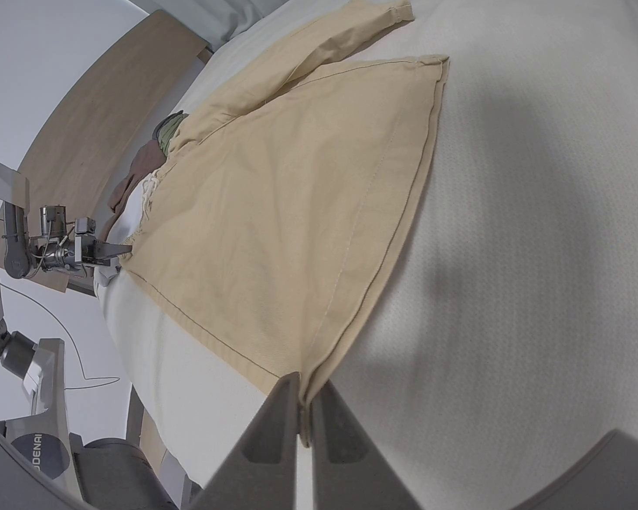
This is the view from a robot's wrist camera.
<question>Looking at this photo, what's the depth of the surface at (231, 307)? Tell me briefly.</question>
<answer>About 137 millimeters from the camera.</answer>
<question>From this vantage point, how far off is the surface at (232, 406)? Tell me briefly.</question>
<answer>The surface at (232, 406) sits about 124 millimeters away.</answer>
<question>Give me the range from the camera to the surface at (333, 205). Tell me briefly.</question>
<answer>120 millimeters, roughly.</answer>
